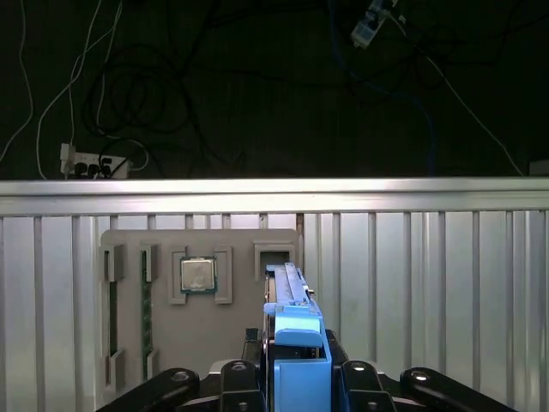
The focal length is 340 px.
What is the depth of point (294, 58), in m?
1.19
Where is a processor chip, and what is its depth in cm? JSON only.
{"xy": [198, 276], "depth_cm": 34.4}
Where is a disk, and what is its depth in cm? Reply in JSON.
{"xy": [290, 300], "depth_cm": 16.6}
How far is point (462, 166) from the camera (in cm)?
123.1
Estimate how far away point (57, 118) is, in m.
1.17
